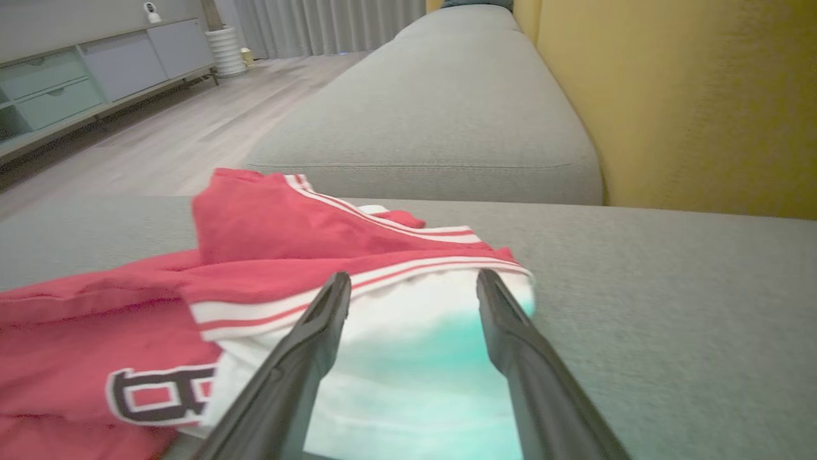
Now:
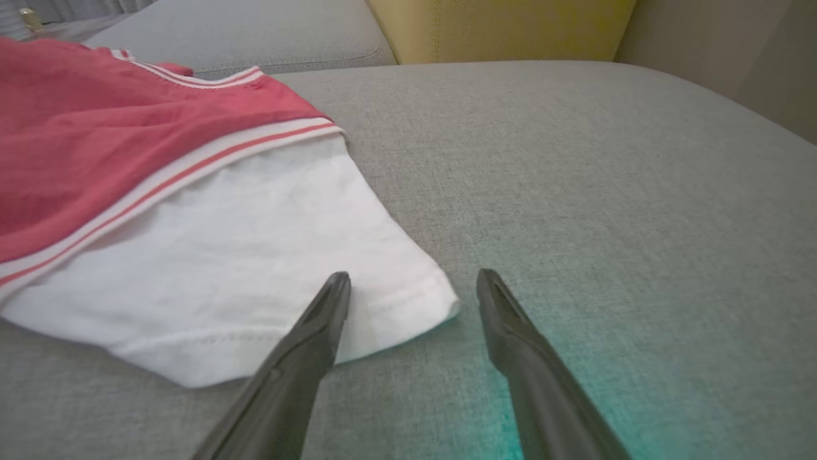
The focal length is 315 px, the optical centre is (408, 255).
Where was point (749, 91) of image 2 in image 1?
out of view
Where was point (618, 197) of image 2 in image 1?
out of view
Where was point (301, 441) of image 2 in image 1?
on the gripper
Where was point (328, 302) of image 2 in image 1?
on the gripper
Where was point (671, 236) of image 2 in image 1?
out of view
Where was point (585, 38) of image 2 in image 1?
out of view
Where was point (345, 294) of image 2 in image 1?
on the gripper
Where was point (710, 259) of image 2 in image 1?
out of view
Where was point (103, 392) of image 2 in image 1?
out of view
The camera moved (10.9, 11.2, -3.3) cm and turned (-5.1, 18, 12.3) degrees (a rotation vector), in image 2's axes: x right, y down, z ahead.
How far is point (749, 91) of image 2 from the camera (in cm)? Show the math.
In image 1: out of view, so can't triangulate
Estimated depth ≈ 31.4 cm
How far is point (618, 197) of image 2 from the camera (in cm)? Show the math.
In image 1: out of view, so can't triangulate
Estimated depth ≈ 14.7 cm
